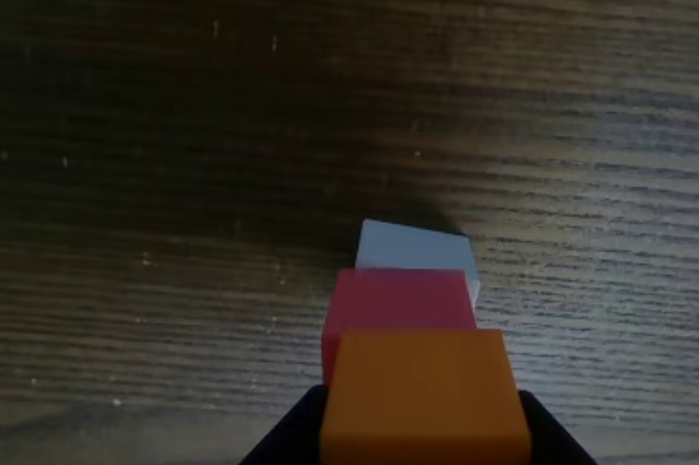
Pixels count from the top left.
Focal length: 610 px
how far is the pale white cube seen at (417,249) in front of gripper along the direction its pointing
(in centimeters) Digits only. 5.0
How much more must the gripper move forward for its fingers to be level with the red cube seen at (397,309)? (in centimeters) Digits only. 1.9
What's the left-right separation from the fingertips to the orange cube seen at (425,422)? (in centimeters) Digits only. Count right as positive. 0.2
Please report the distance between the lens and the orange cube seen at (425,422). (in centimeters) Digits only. 7.7
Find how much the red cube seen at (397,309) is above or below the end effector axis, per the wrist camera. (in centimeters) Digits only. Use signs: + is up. 0.8
